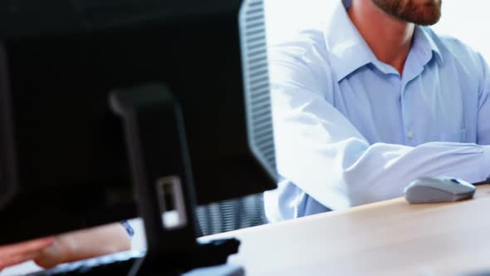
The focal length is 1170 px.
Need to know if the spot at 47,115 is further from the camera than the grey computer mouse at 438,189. No.
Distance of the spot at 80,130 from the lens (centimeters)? Approximately 138.8 cm.
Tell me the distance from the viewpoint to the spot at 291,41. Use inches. The spot at 291,41 sits about 92.1 in away.
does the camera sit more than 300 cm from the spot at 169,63 No.
